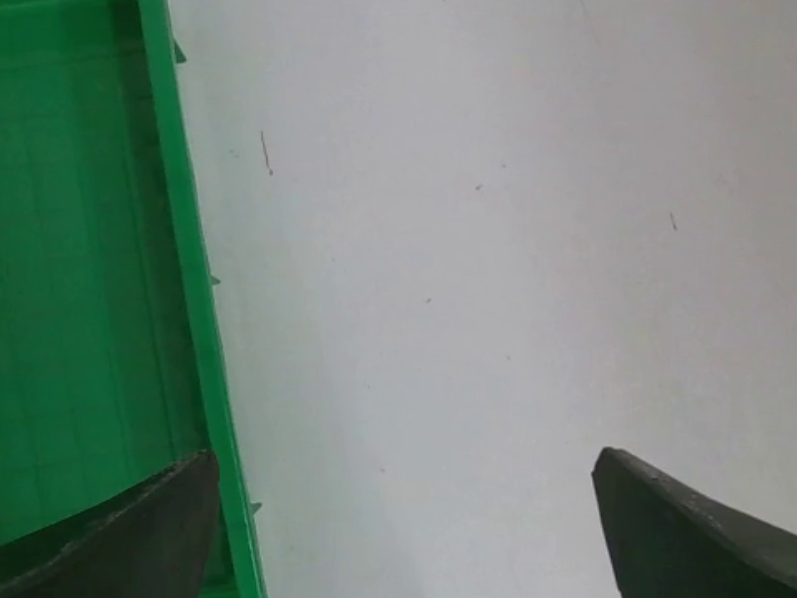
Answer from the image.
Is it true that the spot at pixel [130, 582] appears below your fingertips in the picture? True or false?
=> true
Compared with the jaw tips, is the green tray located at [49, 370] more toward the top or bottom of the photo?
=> top
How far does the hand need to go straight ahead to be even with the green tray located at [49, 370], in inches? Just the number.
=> 6.3
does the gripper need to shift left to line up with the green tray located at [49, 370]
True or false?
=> true
